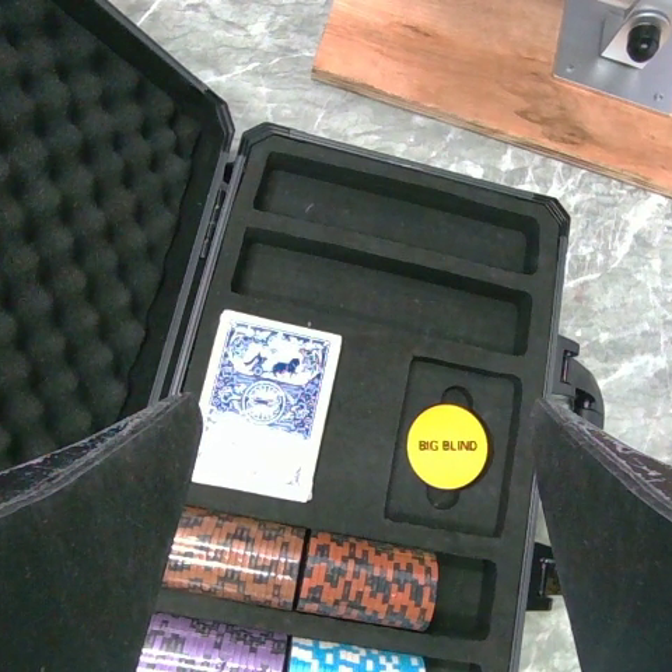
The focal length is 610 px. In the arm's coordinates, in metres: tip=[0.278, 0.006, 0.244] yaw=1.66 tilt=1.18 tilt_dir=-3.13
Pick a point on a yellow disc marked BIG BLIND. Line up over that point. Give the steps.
Yellow disc marked BIG BLIND: at (448, 445)
Going straight down, the gripper lands at: (313, 467)
Error right in the image ≈ 0.078 m
Error up in the image ≈ 0.015 m
Image right, in the arm's axes = (cos(yaw), sin(yaw)) = (cos(1.66), sin(1.66)) = (-0.089, 0.996)
Image up, in the arm's axes = (-sin(yaw), cos(yaw)) = (-0.996, -0.089)
Move = error right × image right + error up × image up = 0.078 × (-0.089, 0.996) + 0.015 × (-0.996, -0.089) = (-0.022, 0.076) m
Goal = tip + move = (0.278, 0.006) + (-0.022, 0.076) = (0.256, 0.082) m
Distance to move = √((-0.022)² + 0.076²) = 0.079 m
Lined up already (within 0.02 m)? 0.079 ≥ 0.02, so no
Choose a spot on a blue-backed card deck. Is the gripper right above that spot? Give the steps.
Blue-backed card deck: at (269, 403)
Going straight down, the gripper lands at: (313, 467)
Error right in the image ≈ -0.024 m
Error up in the image ≈ 0.031 m
Image right, in the arm's axes = (cos(yaw), sin(yaw)) = (cos(1.66), sin(1.66)) = (-0.089, 0.996)
Image up, in the arm's axes = (-sin(yaw), cos(yaw)) = (-0.996, -0.089)
Move = error right × image right + error up × image up = -0.024 × (-0.089, 0.996) + 0.031 × (-0.996, -0.089) = (-0.029, -0.027) m
Goal = tip + move = (0.278, 0.006) + (-0.029, -0.027) = (0.249, -0.021) m
Distance to move = √((-0.029)² + (-0.027)²) = 0.040 m
Lined up (within 0.02 m)? 0.040 ≥ 0.02, so no
